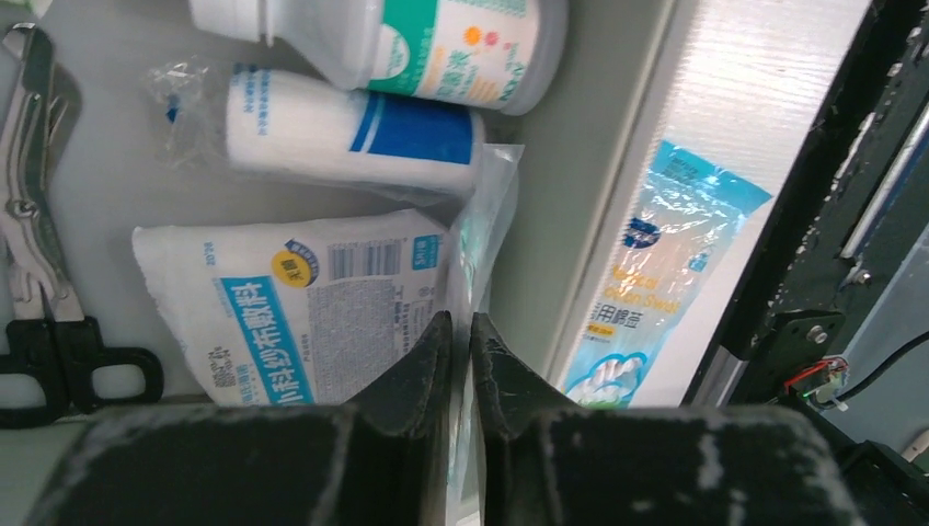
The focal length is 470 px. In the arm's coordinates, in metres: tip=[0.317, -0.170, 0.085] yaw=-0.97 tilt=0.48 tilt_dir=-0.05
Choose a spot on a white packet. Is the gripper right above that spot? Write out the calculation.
White packet: pixel (298, 301)
Spot straight below the gripper: (425, 251)
Offset right in the image ~ -0.052 m
Offset up in the image ~ -0.013 m
Image right, in the arm's axes = (cos(yaw), sin(yaw)) = (cos(-0.97), sin(-0.97)) = (0.565, -0.825)
Image up, in the arm's axes = (-sin(yaw), cos(yaw)) = (0.825, 0.565)
Move = offset right * image right + offset up * image up = -0.052 * (0.565, -0.825) + (-0.013) * (0.825, 0.565) = (-0.040, 0.036) m
Goal = tip + move = (0.317, -0.170) + (-0.040, 0.036) = (0.277, -0.134) m
Distance to move = sqrt((-0.040)**2 + 0.036**2) = 0.054 m
Lined up (within 0.02 m)? 0.054 >= 0.02, so no
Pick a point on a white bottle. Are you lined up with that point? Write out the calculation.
White bottle: pixel (462, 52)
Spot straight below the gripper: (425, 251)
Offset right in the image ~ 0.007 m
Offset up in the image ~ 0.076 m
Image right, in the arm's axes = (cos(yaw), sin(yaw)) = (cos(-0.97), sin(-0.97)) = (0.565, -0.825)
Image up, in the arm's axes = (-sin(yaw), cos(yaw)) = (0.825, 0.565)
Move = offset right * image right + offset up * image up = 0.007 * (0.565, -0.825) + 0.076 * (0.825, 0.565) = (0.067, 0.037) m
Goal = tip + move = (0.317, -0.170) + (0.067, 0.037) = (0.384, -0.133) m
Distance to move = sqrt(0.067**2 + 0.037**2) = 0.077 m
Lined up (within 0.02 m)? 0.077 >= 0.02, so no
